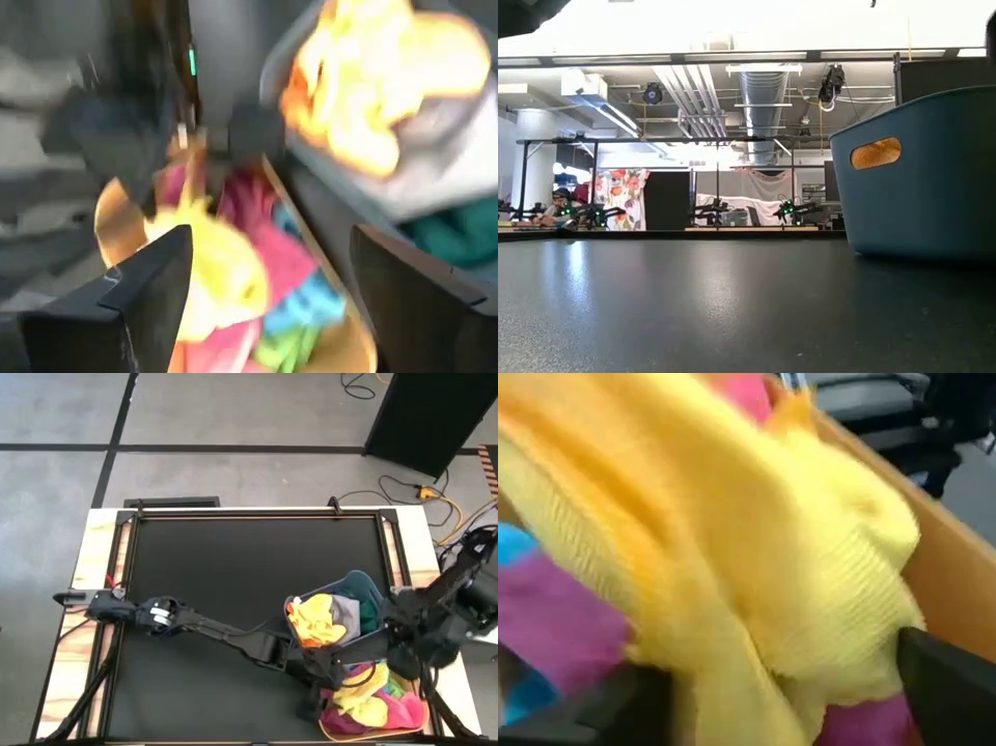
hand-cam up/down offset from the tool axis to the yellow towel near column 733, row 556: 2.7 centimeters up
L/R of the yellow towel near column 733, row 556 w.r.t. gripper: left
